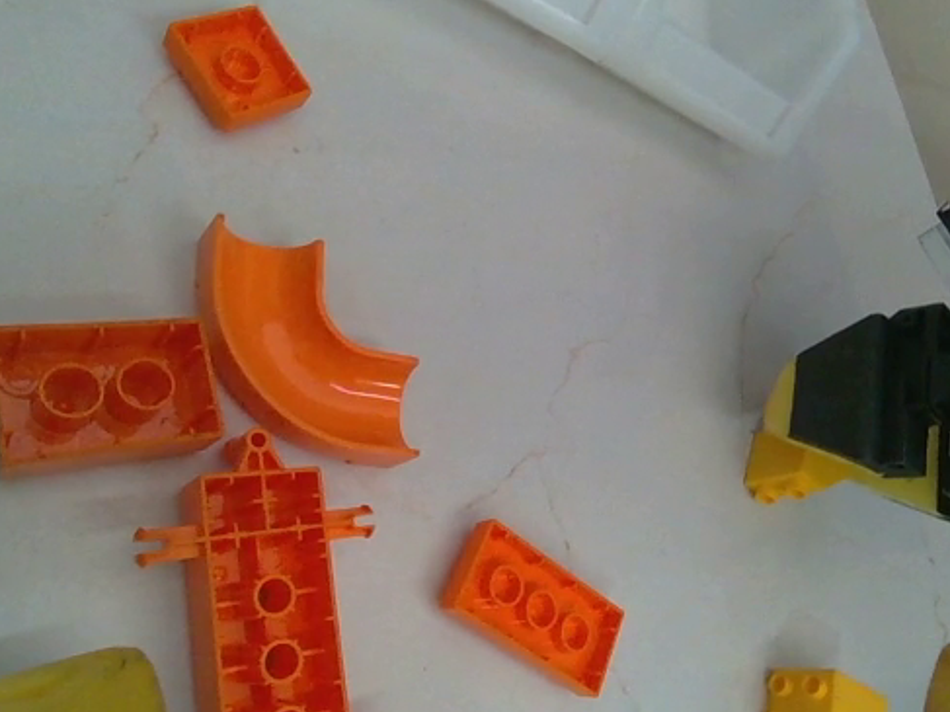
If the image were flipped so that up becomes down, which side of the arch would the flat brick @ (533, 607) be on, left or right?
Right.
If this camera image were flipped horizontally twice, which side of the flat brick @ (533, 607) would the arch be on: left or right?
Left.
